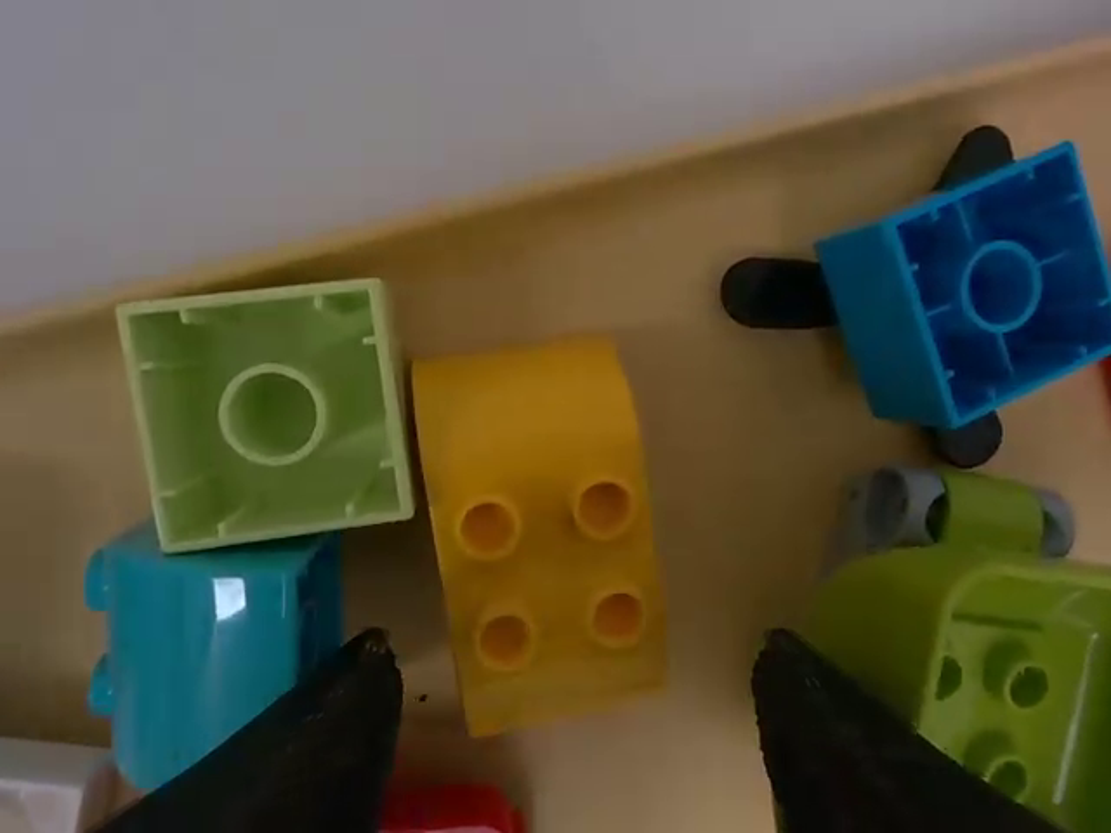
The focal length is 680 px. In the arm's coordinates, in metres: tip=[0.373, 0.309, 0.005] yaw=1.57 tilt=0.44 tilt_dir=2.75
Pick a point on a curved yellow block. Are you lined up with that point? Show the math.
Curved yellow block: at (552, 559)
Where the gripper would land: (567, 654)
Gap right in the image ≈ -0.002 m
Gap up in the image ≈ 0.014 m
Image right, in the arm's axes = (cos(yaw), sin(yaw)) = (cos(1.57), sin(1.57)) = (0.001, 1.000)
Image up, in the arm's axes = (-sin(yaw), cos(yaw)) = (-1.000, 0.001)
Move = gap right * image right + gap up * image up = -0.002 * (0.001, 1.000) + 0.014 * (-1.000, 0.001) = (-0.014, -0.002) m
Goal = tip + move = (0.373, 0.309) + (-0.014, -0.002) = (0.359, 0.307) m
Length of the move = sqrt((-0.014)^2 + (-0.002)^2) = 0.014 m
Lined up (within 0.02 m)? 0.014 < 0.02, so yes
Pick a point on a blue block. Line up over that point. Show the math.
Blue block: at (999, 287)
Where the gripper would land: (567, 654)
Gap right in the image ≈ 0.066 m
Gap up in the image ≈ 0.054 m
Image right, in the arm's axes = (cos(yaw), sin(yaw)) = (cos(1.57), sin(1.57)) = (0.001, 1.000)
Image up, in the arm's axes = (-sin(yaw), cos(yaw)) = (-1.000, 0.001)
Move = gap right * image right + gap up * image up = 0.066 * (0.001, 1.000) + 0.054 * (-1.000, 0.001) = (-0.054, 0.066) m
Goal = tip + move = (0.373, 0.309) + (-0.054, 0.066) = (0.319, 0.375) m
Length of the move = sqrt((-0.054)^2 + 0.066^2) = 0.085 m
Lined up to begin with (within 0.02 m)? 0.085 >= 0.02, so no
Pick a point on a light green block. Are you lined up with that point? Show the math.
Light green block: at (269, 419)
Where the gripper would land: (567, 654)
Gap right in the image ≈ -0.041 m
Gap up in the image ≈ 0.035 m
Image right, in the arm's axes = (cos(yaw), sin(yaw)) = (cos(1.57), sin(1.57)) = (0.001, 1.000)
Image up, in the arm's axes = (-sin(yaw), cos(yaw)) = (-1.000, 0.001)
Move = gap right * image right + gap up * image up = -0.041 * (0.001, 1.000) + 0.035 * (-1.000, 0.001) = (-0.035, -0.041) m
Goal = tip + move = (0.373, 0.309) + (-0.035, -0.041) = (0.338, 0.268) m
Length of the move = sqrt((-0.035)^2 + (-0.041)^2) = 0.054 m
Lined up (within 0.02 m)? 0.054 >= 0.02, so no
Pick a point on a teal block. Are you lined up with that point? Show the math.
Teal block: at (217, 644)
Where the gripper would land: (567, 654)
Gap right in the image ≈ -0.046 m
Gap up in the image ≈ 0.006 m
Image right, in the arm's axes = (cos(yaw), sin(yaw)) = (cos(1.57), sin(1.57)) = (0.001, 1.000)
Image up, in the arm's axes = (-sin(yaw), cos(yaw)) = (-1.000, 0.001)
Move = gap right * image right + gap up * image up = -0.046 * (0.001, 1.000) + 0.006 * (-1.000, 0.001) = (-0.006, -0.046) m
Goal = tip + move = (0.373, 0.309) + (-0.006, -0.046) = (0.367, 0.263) m
Length of the move = sqrt((-0.006)^2 + (-0.046)^2) = 0.046 m
Lined up (within 0.02 m)? 0.046 >= 0.02, so no
